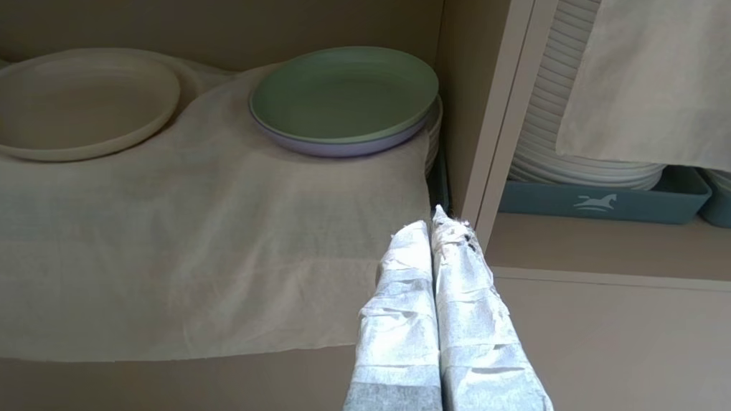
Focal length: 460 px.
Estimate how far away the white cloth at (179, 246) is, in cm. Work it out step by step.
Physical size ≈ 24.7 cm
Endpoints: (176, 121), (182, 358)
Size in the image = √((182 − 176)² + (358 − 121)²) = 237 px
Depth = focal length × physical size / size in the image = 460 × 24.7 / 237 = 47.9 cm
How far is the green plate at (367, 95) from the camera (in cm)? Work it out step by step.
Physical size ≈ 18.7 cm
Endpoints: (251, 95), (435, 95)
Size in the image = 435 − 251 = 184 px
Depth = focal length × physical size / size in the image = 460 × 18.7 / 184 = 46.8 cm
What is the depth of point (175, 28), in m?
0.61
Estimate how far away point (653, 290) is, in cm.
48.2
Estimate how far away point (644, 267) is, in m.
0.47
